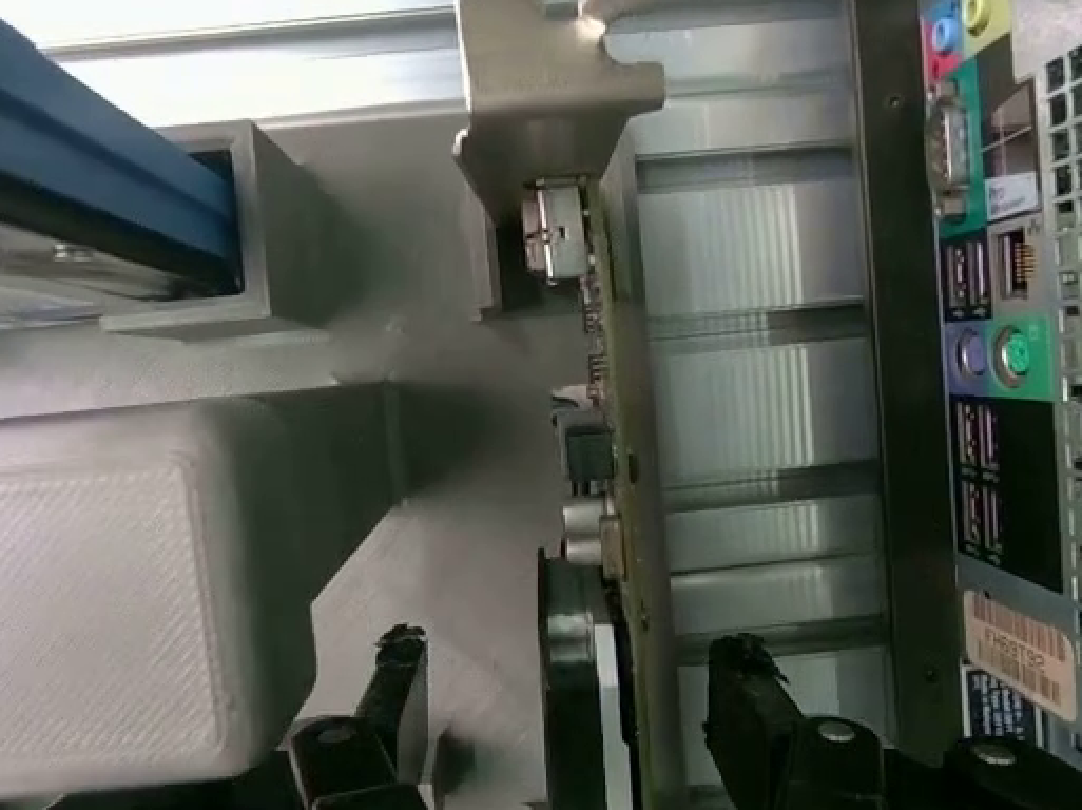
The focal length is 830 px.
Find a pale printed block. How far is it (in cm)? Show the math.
Pixel: (91, 600)
Edges: (135, 407), (175, 782)
Span in pixels = sqrt((175 - 135)^2 + (782 - 407)^2) = 377 px
Real span: about 2.8 cm
Depth = focal length * real span / span in pixels = 830 * 2.8 / 377 = 6.2 cm
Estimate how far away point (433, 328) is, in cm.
19.8
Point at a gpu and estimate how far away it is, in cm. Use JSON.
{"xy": [623, 503], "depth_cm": 12.5}
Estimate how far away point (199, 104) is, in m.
0.20
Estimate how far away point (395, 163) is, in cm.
19.7
